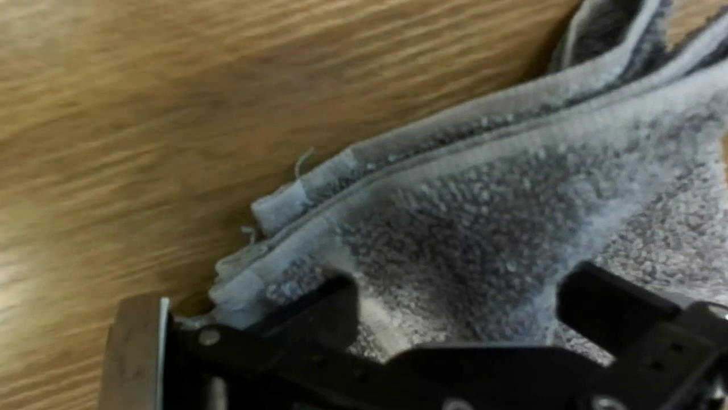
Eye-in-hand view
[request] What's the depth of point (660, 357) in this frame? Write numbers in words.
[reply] Eighty-three millimetres.
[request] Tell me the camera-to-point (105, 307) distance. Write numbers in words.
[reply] One hundred thirty-eight millimetres.
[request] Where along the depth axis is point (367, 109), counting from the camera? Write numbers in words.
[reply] One hundred twenty-nine millimetres.
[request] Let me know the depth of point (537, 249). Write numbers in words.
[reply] One hundred thirty-five millimetres.
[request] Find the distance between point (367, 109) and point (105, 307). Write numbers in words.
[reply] One hundred eight millimetres.
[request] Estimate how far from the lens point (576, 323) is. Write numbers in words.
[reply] One hundred thirty-nine millimetres.
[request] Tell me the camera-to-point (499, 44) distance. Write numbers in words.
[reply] One hundred twenty-nine millimetres.
